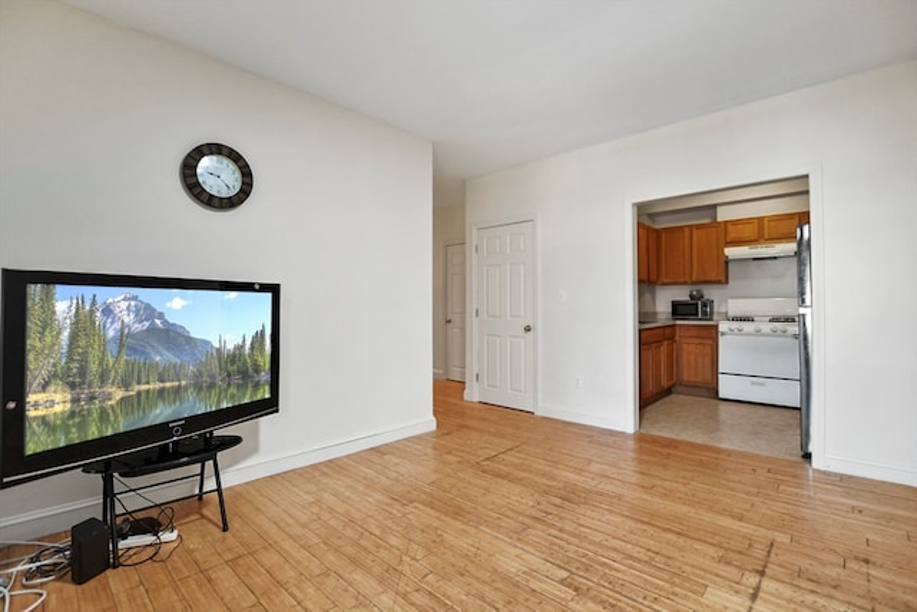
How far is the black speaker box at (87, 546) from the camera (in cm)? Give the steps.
Edges: (87, 518), (90, 580)
True size: about 26.1 cm
Apparent size = sqrt((90 - 87)^2 + (580 - 518)^2) = 62 px
Focal length: about 430 px
Depth = focal length * true size / apparent size = 430 * 26.1 / 62 = 181.0 cm
